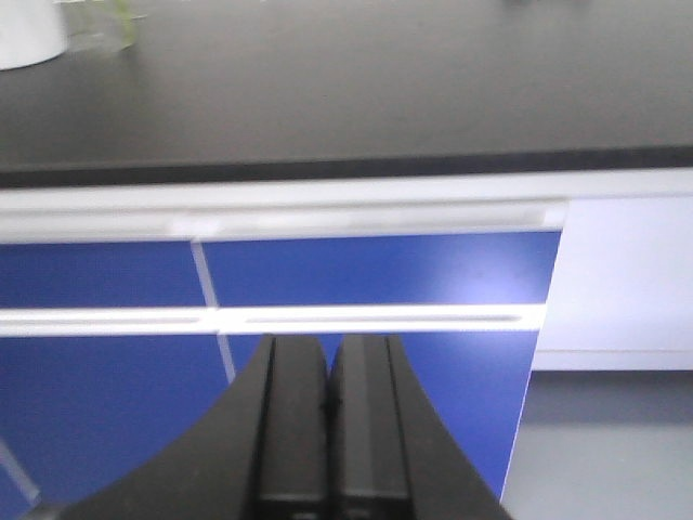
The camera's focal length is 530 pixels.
In this image, the depth of point column 89, row 301 is roughly 62.4cm.
The z-distance from the camera to point column 486, row 342 is 63.2cm.
The distance from the camera to point column 313, row 192 is 48.9cm.
The distance between the camera and point column 625, row 233 comes out to 104.4cm.
Point column 66, row 113 is at a depth of 57.0cm.
From the camera's viewpoint, the closer of point column 212, row 38 and point column 264, row 478 is point column 264, row 478.
As the crow flies, point column 264, row 478 to point column 625, row 233 is 112.3cm.
The estimated distance from point column 486, row 342 to point column 212, row 38 is 57.1cm.
